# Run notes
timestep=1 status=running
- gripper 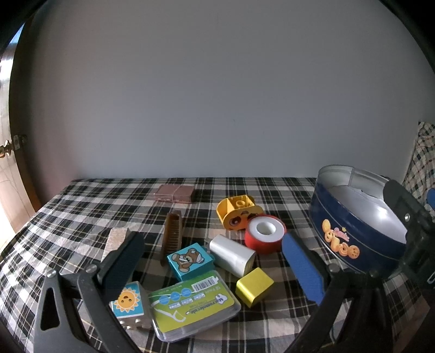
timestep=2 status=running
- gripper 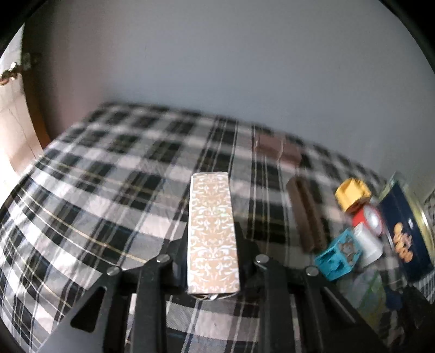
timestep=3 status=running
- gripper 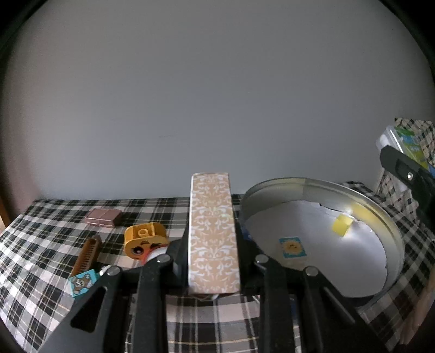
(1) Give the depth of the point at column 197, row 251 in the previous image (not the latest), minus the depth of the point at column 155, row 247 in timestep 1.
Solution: -13.0 centimeters
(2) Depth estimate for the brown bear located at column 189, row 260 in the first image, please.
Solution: Roughly 15.6 centimeters
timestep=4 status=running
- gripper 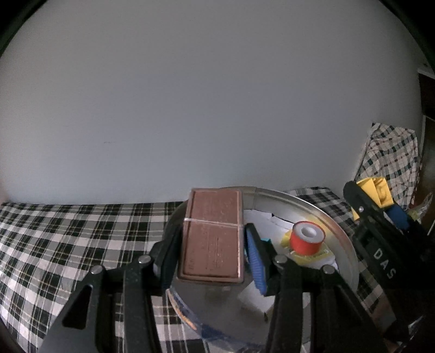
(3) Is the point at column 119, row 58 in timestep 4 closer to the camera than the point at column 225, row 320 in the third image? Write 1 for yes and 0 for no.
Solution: 0
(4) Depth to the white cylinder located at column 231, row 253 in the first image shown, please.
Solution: Roughly 15.9 centimeters
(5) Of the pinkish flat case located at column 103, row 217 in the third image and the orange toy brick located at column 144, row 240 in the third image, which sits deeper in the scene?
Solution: The pinkish flat case
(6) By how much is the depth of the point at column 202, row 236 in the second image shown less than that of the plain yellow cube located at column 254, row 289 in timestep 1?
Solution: 4.3 centimeters
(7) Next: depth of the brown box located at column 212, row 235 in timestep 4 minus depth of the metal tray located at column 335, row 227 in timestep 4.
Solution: Roughly -10.1 centimeters
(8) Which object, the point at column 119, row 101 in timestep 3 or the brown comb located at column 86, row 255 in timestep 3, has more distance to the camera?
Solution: The point at column 119, row 101 in timestep 3
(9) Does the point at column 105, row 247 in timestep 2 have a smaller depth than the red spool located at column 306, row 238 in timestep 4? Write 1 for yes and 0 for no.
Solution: 1
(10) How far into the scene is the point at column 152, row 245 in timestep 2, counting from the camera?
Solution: Roughly 12.5 centimeters
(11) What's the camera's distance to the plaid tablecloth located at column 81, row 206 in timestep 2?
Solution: Roughly 13.4 centimeters
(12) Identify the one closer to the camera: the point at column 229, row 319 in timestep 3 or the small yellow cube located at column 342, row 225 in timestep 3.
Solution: The point at column 229, row 319 in timestep 3
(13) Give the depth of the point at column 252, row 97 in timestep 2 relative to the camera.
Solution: Roughly 27.3 centimeters
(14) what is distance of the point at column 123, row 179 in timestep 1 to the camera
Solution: Roughly 40.5 centimeters
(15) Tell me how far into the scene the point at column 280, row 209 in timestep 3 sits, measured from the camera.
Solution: Roughly 30.1 centimeters
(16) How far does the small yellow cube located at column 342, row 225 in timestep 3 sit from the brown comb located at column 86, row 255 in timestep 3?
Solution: Roughly 40.3 centimeters
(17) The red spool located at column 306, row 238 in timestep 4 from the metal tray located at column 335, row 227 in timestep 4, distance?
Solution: Roughly 6.6 centimeters
